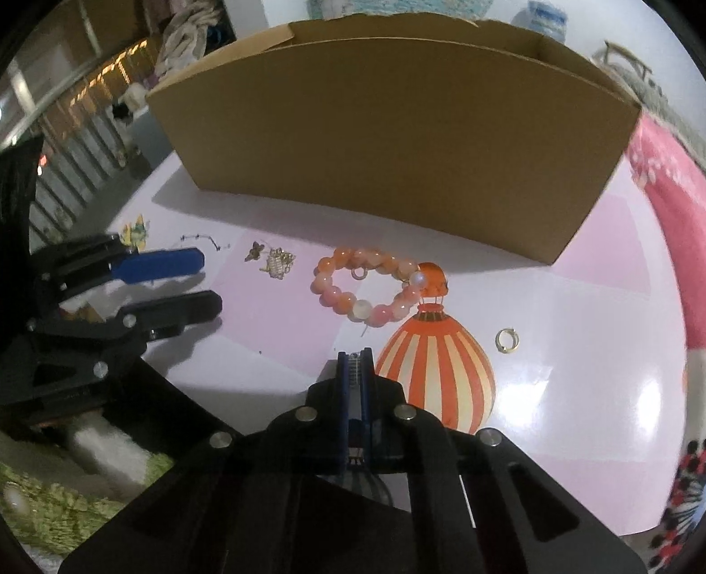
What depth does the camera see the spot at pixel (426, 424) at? about 7.0 cm
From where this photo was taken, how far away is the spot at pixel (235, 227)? about 18.3 cm
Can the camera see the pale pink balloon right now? no
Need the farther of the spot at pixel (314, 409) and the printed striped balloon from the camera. the printed striped balloon
